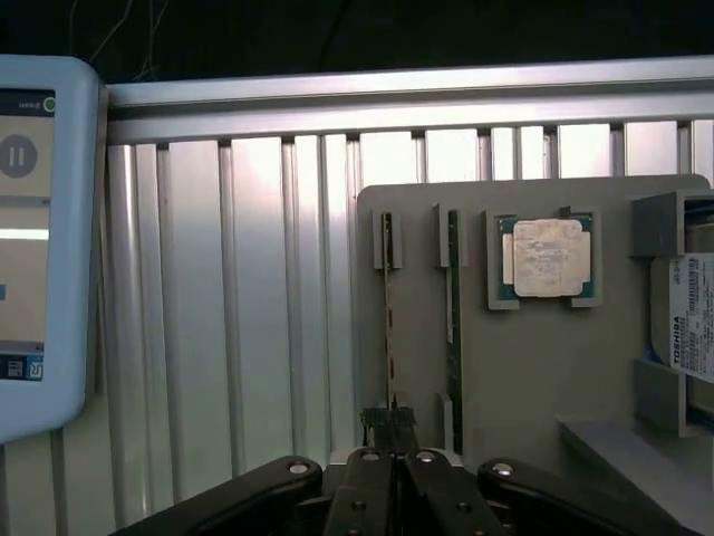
The depth of point (44,203) is 25 cm.
The estimated depth of the ram at (387,314) from the camera is 26 cm.
Going straight from the processor at (547,257) to the grey parts holder at (524,367) covers 7 cm.
The estimated depth of point (570,310) from the camera is 26 cm.
distance from the ram at (387,314) to point (73,437) is roughly 22 cm
Point (570,310) lies at a distance from point (616,195) of about 7 cm.
The grey parts holder at (524,367) sits 26 cm from the camera.
